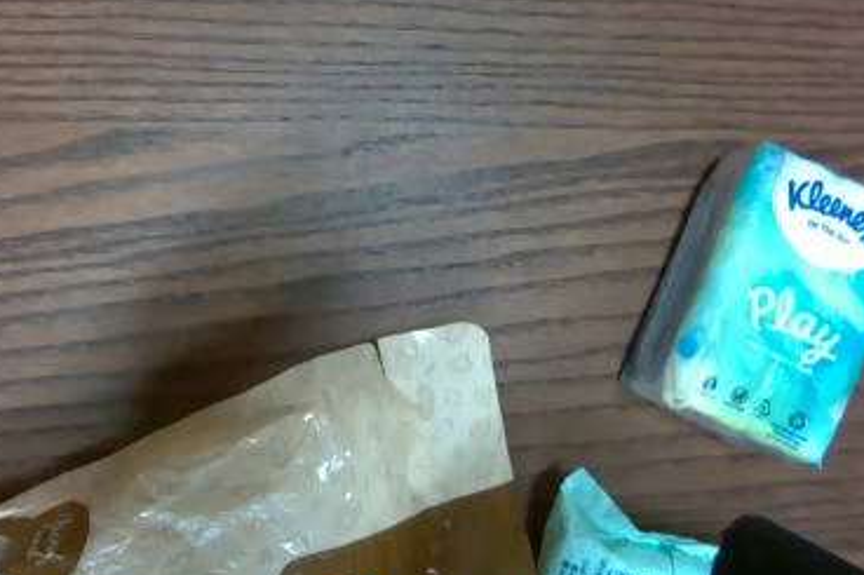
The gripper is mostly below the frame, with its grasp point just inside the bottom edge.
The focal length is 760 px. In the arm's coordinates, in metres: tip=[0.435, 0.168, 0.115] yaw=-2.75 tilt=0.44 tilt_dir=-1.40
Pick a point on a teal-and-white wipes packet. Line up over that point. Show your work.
Teal-and-white wipes packet: pixel (794, 245)
Spot straight below the gripper: (316, 420)
Error right in the picture ~ 0.123 m
Error up in the picture ~ 0.043 m
Picture right, in the arm's axes = (cos(yaw), sin(yaw)) = (cos(-2.75), sin(-2.75)) = (-0.924, -0.382)
Picture up, in the arm's axes = (-sin(yaw), cos(yaw)) = (0.382, -0.924)
Move = error right * picture right + error up * picture up = 0.123 * (-0.924, -0.382) + 0.043 * (0.382, -0.924) = (-0.097, -0.087) m
New position = tip + move = (0.435, 0.168) + (-0.097, -0.087) = (0.338, 0.081) m
Distance to move = sqrt((-0.097)**2 + (-0.087)**2) = 0.130 m
Lined up to begin with (within 0.02 m)? 0.130 >= 0.02, so no
